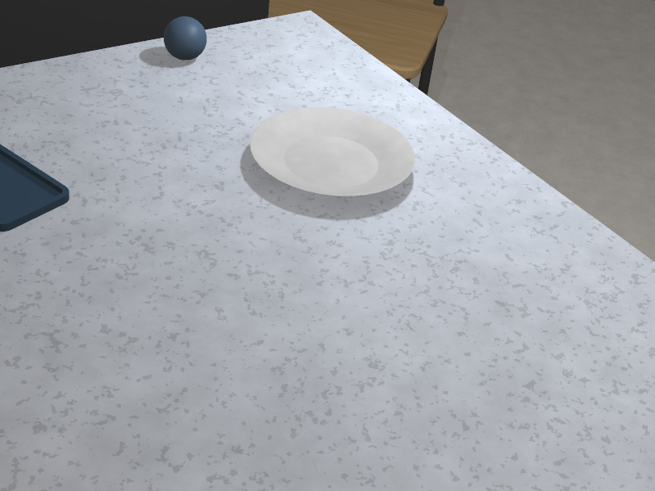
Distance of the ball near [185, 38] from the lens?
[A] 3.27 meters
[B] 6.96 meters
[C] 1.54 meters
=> C
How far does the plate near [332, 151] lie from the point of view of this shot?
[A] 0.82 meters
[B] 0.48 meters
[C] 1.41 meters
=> C
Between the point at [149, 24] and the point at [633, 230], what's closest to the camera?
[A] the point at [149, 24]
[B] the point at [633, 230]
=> A
